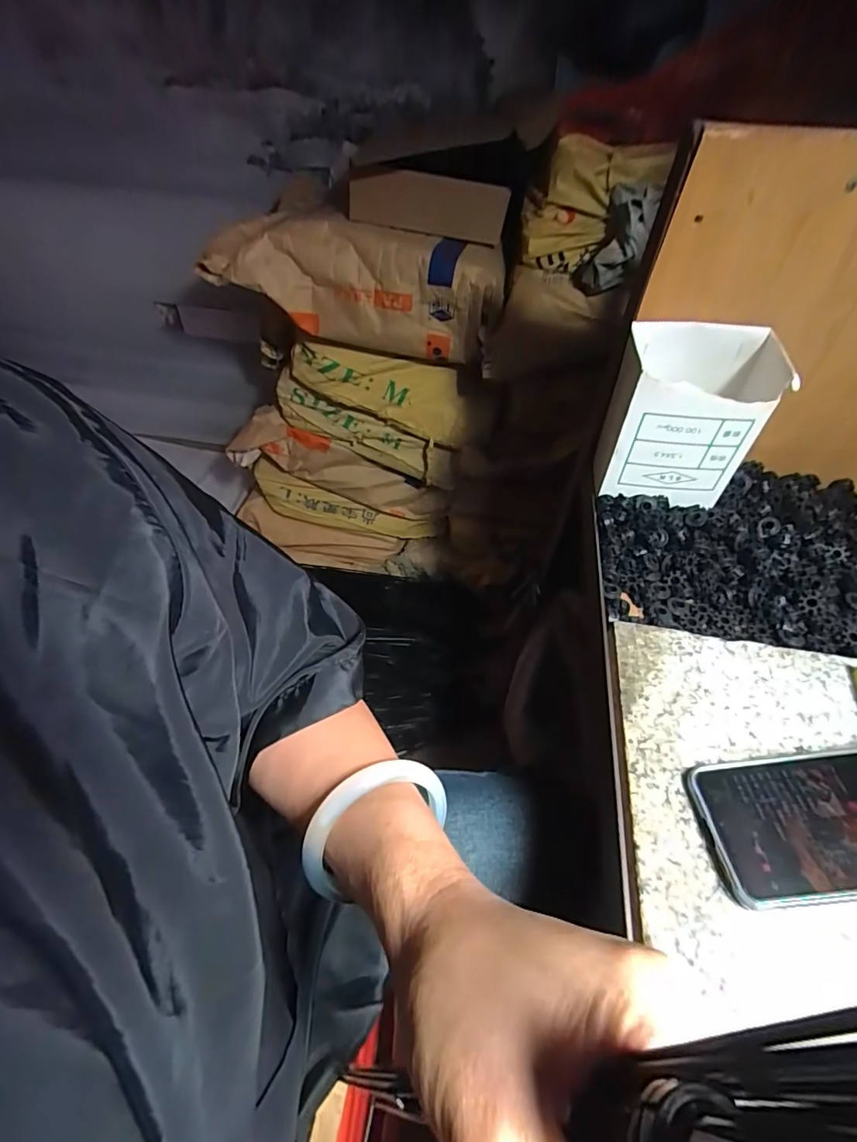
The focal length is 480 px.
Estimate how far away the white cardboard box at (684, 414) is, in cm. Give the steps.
Edges: (614, 387), (800, 387)
True size ≈ 17.5 cm
Size in the image = 800 - 614 = 186 px
Depth = focal length * true size / size in the image = 480 * 17.5 / 186 = 45.2 cm
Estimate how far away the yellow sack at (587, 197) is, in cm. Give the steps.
Edges: (523, 204), (658, 204)
True size ≈ 21.4 cm
Size in the image = 658 - 523 = 135 px
Depth = focal length * true size / size in the image = 480 * 21.4 / 135 = 76.1 cm
